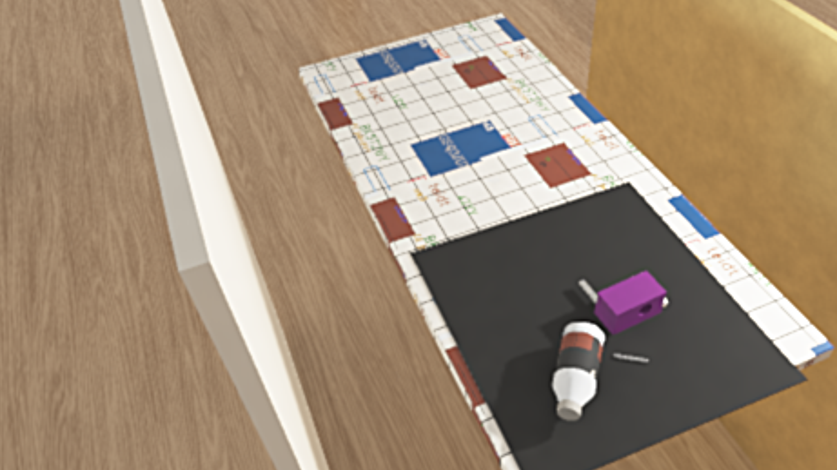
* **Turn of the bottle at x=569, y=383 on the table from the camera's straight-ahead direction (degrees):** 22
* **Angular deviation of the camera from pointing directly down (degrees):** 45
